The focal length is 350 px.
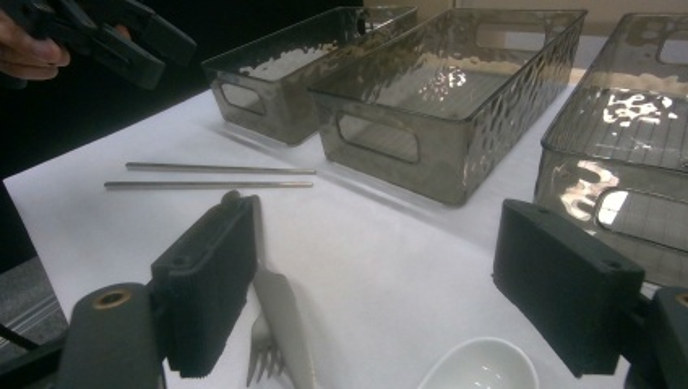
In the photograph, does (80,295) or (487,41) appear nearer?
(80,295)

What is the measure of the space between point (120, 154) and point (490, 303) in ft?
1.493

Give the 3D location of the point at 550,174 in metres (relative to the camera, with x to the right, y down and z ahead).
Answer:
(0.117, -0.012, 0.199)

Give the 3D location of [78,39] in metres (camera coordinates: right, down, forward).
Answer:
(-0.179, -0.105, 0.237)

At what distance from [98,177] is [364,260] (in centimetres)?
34.6

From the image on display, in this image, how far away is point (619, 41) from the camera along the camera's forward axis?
34.3 centimetres

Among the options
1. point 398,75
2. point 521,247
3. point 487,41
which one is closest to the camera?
point 521,247

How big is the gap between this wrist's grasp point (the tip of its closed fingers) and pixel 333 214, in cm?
18.2

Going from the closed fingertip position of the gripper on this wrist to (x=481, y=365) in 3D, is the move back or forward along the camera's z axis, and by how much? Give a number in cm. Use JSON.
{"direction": "forward", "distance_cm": 7.0}

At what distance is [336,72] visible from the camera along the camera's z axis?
1.103 feet

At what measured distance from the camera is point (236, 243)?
0.282 feet

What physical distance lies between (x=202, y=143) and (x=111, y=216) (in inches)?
5.30

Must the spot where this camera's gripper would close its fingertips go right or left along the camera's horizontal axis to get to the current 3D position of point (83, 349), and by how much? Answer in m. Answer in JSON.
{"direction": "left", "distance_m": 0.047}

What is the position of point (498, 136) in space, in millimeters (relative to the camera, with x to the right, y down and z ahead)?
(125, -46, 283)

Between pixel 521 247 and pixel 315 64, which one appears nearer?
pixel 521 247

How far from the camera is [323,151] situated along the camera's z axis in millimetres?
355

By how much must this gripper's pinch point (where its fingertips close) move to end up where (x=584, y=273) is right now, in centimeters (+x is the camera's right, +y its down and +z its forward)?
(3.8, 0.9, -4.5)

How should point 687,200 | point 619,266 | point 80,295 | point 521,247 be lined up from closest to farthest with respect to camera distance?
point 619,266 < point 521,247 < point 687,200 < point 80,295

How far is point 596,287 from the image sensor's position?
2.57 inches

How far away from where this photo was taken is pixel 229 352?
0.211m

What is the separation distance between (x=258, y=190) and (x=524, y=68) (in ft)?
0.821

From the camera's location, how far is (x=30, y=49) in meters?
0.259

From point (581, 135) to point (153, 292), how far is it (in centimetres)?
36.0

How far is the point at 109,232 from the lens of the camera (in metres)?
0.323

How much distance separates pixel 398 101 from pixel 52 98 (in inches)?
37.00

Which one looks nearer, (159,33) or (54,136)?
(159,33)

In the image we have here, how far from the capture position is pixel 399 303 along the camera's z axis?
0.719 ft
